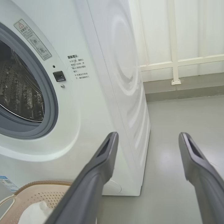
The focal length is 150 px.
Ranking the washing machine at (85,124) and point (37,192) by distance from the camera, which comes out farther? Point (37,192)
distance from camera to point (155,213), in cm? Around 46.4 cm
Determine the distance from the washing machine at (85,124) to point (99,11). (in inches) Around 10.0 in
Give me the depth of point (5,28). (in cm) Around 33.4 cm
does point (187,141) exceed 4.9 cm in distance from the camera Yes
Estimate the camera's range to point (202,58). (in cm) Around 95.6 cm
